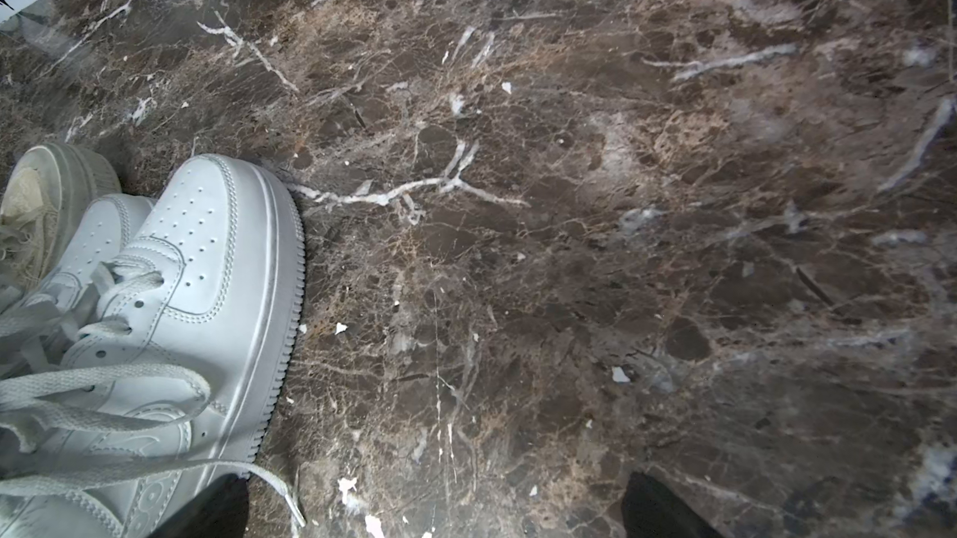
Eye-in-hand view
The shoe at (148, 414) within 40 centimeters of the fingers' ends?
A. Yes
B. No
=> A.
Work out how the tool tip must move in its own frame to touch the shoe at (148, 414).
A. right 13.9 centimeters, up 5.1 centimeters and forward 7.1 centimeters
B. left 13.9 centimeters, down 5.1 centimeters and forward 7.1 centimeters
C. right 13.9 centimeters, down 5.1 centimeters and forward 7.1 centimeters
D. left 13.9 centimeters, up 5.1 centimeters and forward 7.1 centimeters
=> B.
